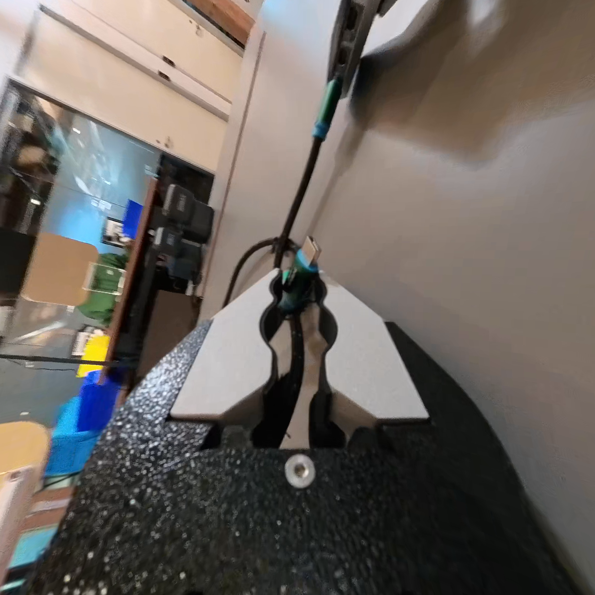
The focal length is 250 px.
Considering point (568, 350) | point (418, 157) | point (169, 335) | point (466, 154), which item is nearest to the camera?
point (568, 350)

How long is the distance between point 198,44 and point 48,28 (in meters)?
1.800

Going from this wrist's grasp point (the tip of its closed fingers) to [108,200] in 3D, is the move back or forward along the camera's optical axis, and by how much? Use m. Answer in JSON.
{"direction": "forward", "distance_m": 3.059}

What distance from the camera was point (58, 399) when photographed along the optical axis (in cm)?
297.0

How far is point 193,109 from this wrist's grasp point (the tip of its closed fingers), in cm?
481.6

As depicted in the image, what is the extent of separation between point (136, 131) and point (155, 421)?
178.02 inches

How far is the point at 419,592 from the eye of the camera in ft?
0.120

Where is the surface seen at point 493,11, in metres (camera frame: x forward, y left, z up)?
(0.107, -0.084, 0.123)

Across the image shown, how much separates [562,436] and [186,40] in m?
5.542

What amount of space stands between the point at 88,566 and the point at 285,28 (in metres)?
0.562

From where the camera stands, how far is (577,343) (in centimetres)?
6.8

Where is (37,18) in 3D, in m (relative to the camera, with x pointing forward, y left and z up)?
(2.835, 2.951, 3.165)

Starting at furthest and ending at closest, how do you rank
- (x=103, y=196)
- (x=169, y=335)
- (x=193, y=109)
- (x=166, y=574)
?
(x=193, y=109)
(x=103, y=196)
(x=169, y=335)
(x=166, y=574)

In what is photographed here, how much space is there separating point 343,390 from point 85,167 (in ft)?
14.204

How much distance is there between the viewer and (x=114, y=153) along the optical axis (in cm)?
324.7

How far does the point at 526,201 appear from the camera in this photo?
0.275ft

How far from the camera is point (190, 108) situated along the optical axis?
12.186 ft

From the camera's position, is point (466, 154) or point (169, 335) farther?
point (169, 335)

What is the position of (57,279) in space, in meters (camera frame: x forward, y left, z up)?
(1.264, 1.214, 0.093)

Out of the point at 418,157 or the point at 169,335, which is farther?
the point at 169,335

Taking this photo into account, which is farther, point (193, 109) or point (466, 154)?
point (193, 109)

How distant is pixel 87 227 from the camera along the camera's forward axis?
3.096m

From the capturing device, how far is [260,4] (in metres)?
3.251

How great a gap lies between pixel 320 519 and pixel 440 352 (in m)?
0.075

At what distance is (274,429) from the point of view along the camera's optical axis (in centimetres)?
9.6

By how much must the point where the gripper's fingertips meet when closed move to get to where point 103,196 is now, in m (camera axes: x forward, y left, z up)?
(3.030, 2.467, 1.279)

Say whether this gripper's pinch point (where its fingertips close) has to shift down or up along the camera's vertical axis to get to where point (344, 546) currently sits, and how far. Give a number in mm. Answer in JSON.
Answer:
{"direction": "down", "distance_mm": 56}
